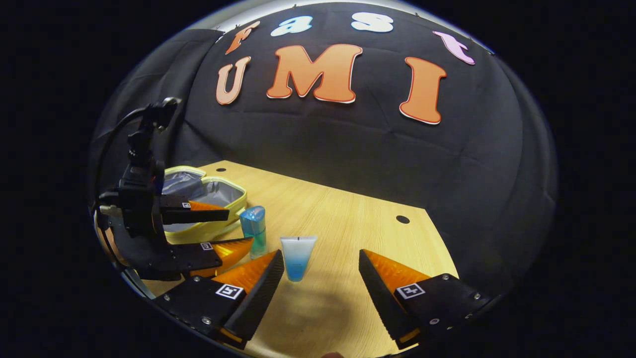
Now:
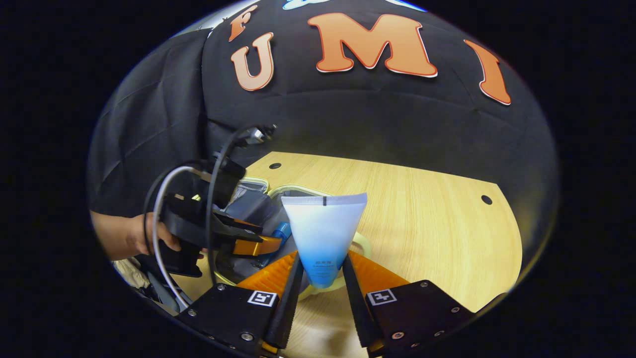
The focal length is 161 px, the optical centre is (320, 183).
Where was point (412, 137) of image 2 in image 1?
[329, 157]
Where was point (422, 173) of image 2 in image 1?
[338, 190]
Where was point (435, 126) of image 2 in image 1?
[350, 147]
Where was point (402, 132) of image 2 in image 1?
[321, 152]
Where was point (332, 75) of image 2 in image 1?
[275, 100]
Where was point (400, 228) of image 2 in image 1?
[289, 224]
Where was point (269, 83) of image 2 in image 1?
[234, 100]
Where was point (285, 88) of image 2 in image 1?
[243, 107]
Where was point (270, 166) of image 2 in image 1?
[217, 169]
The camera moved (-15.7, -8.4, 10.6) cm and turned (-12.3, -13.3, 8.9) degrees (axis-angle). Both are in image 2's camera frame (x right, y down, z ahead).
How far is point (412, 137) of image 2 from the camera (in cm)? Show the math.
Same point in image 1: (329, 157)
Lens distortion: too large to triangulate
Estimated depth ≈ 44.4 cm
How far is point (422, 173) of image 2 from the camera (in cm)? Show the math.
Same point in image 1: (338, 190)
Lens distortion: too large to triangulate
Estimated depth ≈ 50.8 cm
